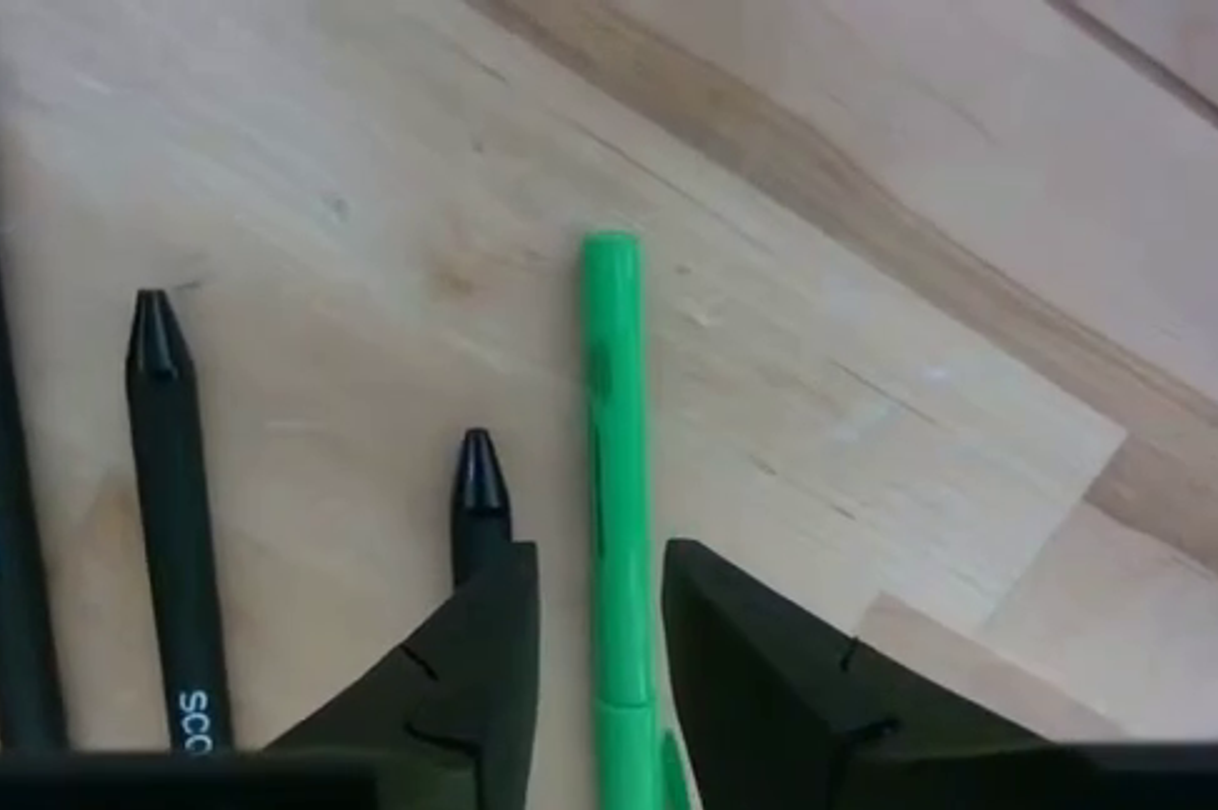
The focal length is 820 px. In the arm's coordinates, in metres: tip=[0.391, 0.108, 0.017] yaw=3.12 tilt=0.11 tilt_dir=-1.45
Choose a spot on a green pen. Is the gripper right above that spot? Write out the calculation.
Green pen: pixel (614, 451)
Going straight down, the gripper lands at: (604, 529)
Error right in the picture ≈ 0.001 m
Error up in the picture ≈ 0.013 m
Picture right, in the arm's axes = (cos(yaw), sin(yaw)) = (cos(3.12), sin(3.12)) = (-1.000, 0.022)
Picture up, in the arm's axes = (-sin(yaw), cos(yaw)) = (-0.022, -1.000)
Move = error right * picture right + error up * picture up = 0.001 * (-1.000, 0.022) + 0.013 * (-0.022, -1.000) = (-0.001, -0.013) m
New position = tip + move = (0.391, 0.108) + (-0.001, -0.013) = (0.390, 0.095) m
Distance to move = sqrt((-0.001)^2 + (-0.013)^2) = 0.013 m
Lined up (within 0.02 m)? 0.013 < 0.02, so yes
